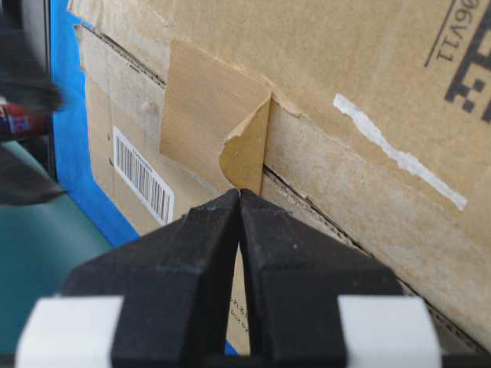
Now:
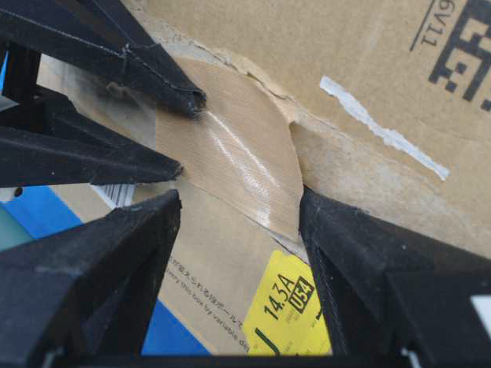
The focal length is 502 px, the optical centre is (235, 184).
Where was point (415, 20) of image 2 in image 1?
[427, 33]
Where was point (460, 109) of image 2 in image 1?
[479, 132]
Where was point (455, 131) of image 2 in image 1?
[472, 155]
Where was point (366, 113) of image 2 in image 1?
[380, 134]
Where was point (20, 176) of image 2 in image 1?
moved
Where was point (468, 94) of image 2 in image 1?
[487, 114]
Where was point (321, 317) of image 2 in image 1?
hidden
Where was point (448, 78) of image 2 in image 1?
[465, 96]
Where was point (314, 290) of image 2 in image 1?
hidden
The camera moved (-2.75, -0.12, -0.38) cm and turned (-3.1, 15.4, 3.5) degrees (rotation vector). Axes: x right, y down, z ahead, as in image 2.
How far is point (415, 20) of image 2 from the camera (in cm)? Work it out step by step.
Same point in image 1: (427, 33)
Lens distortion: small
Without the rotation = (427, 33) rotated by (3.1, -15.4, -3.5) degrees = (276, 6)
Disparity in x = 276 - 415 = -139 px
Pixels from centre = 276 - 235 = 41 px
Depth = (focal length * move right - pixels from centre * move ahead) / disparity = (502 * (-2.75) - 41 * (-0.38)) / (-139) = (-1380.5 - (-15.58)) / (-139) = -1364.92 / (-139) = 9.8 cm
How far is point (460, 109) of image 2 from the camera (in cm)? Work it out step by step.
Same point in image 1: (479, 132)
Lens distortion: small
Without the rotation = (479, 132) rotated by (3.1, -15.4, -3.5) degrees = (325, 100)
Disparity in x = 325 - 460 = -135 px
Pixels from centre = 325 - 235 = 90 px
Depth = (focal length * move right - pixels from centre * move ahead) / disparity = (502 * (-2.75) - 90 * (-0.38)) / (-135) = (-1380.5 - (-34.2)) / (-135) = -1346.3 / (-135) = 10.0 cm
